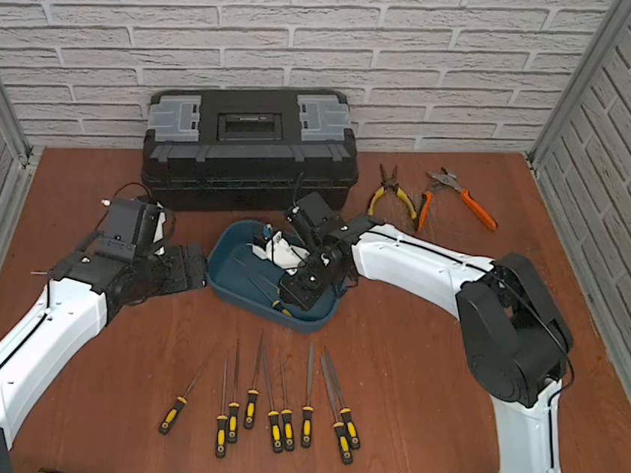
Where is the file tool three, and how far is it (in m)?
(233, 407), 0.862 m
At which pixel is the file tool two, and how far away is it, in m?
(222, 420), 0.852 m
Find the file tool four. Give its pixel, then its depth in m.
(254, 392), 0.880 m
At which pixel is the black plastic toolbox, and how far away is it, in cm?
(205, 150), 99.5 cm
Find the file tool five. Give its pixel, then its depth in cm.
(276, 427), 84.2 cm
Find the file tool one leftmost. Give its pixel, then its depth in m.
(167, 425), 0.846 m
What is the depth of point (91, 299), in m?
0.562
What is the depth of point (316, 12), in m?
1.009
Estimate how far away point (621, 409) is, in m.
0.880
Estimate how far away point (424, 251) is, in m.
0.632
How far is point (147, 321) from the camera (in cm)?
96.8
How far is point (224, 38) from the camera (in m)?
1.050
